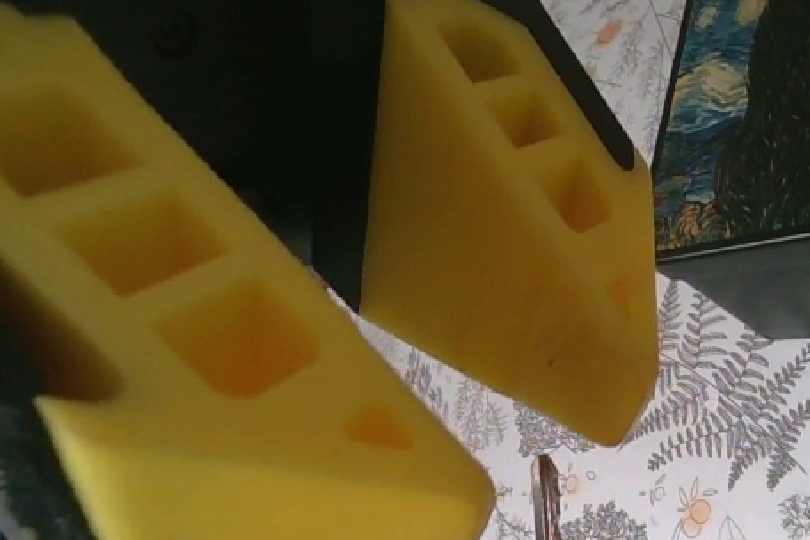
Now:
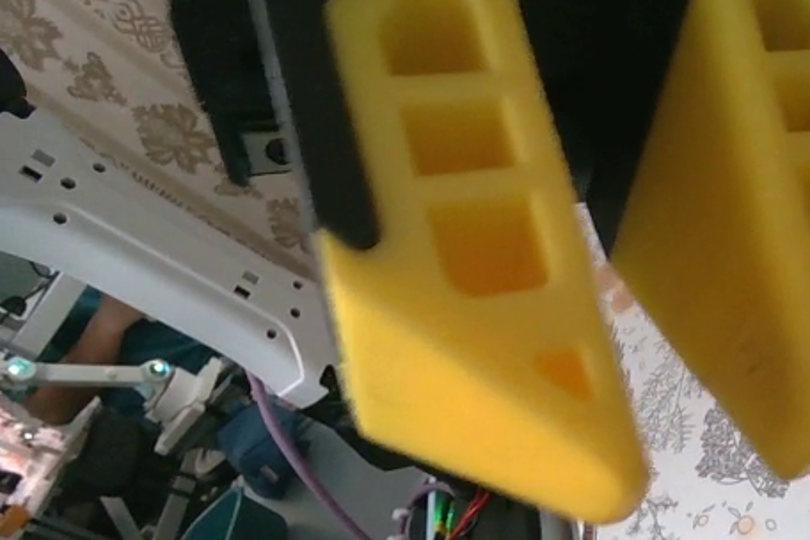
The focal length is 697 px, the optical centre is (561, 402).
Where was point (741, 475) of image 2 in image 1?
[556, 442]
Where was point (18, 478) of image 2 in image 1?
out of view
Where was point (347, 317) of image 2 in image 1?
moved
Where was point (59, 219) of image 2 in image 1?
out of view
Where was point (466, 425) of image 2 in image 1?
moved
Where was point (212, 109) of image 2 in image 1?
moved
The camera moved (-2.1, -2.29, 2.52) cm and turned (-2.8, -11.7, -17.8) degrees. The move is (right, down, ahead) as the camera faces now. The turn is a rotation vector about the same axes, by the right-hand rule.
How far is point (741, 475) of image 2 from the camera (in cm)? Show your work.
In image 1: (556, 442)
Lens distortion: small
Without the rotation = (556, 442) rotated by (2.8, 11.7, 17.8) degrees = (691, 427)
Parallax in x = 691 - 741 = -50 px
Pixels from centre = 691 - 561 = 130 px
Depth = (focal length * move right - pixels from centre * move ahead) / parallax = (697 * (-2.1) - 130 * 2.52) / (-50) = (-1463.7 - 327.6) / (-50) = -1791.3 / (-50) = 35.8 cm
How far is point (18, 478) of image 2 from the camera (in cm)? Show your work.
In image 1: out of view, so can't triangulate
Estimated depth ~ 317.2 cm
